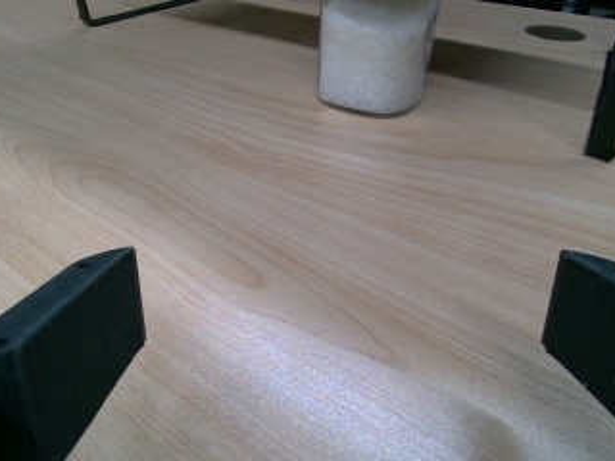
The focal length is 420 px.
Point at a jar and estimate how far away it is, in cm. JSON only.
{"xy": [377, 33], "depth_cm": 29.9}
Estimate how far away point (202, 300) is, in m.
0.182
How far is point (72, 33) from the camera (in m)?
0.482
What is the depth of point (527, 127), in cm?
32.1
